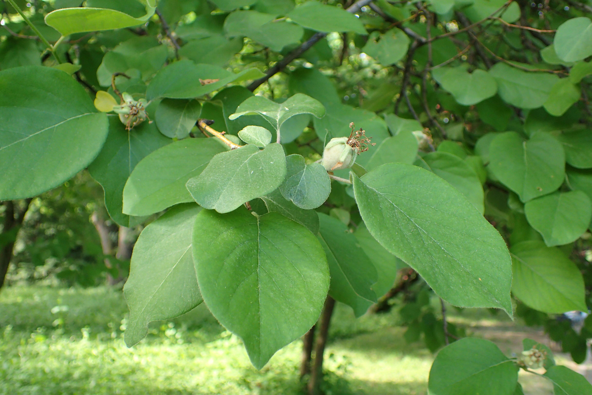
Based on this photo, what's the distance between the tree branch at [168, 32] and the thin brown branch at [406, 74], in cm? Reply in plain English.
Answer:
Just about 29.3 centimeters.
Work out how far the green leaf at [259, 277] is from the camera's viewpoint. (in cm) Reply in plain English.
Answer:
Approximately 21.5 centimeters.
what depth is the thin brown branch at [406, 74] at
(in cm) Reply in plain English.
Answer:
The depth is 60.1 centimeters.
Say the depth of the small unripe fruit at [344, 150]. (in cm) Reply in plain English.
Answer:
I'd estimate 25.0 centimeters.
